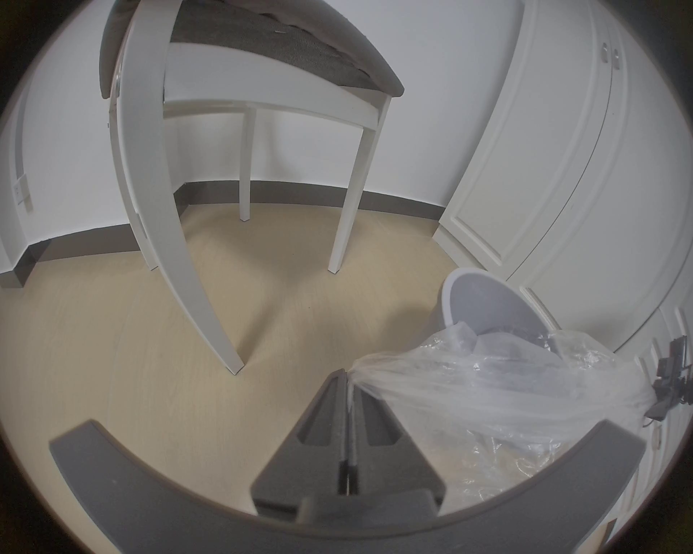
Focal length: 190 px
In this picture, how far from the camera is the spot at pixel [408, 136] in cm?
65.0cm from the camera.
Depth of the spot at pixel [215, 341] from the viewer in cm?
The camera is 19.1cm from the spot at pixel [215, 341].
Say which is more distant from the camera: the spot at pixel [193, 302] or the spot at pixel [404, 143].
The spot at pixel [404, 143], it's more distant.
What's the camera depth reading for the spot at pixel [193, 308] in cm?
Around 14.2cm.
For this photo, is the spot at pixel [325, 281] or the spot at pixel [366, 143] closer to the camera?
Pretty sure it's the spot at pixel [366, 143].
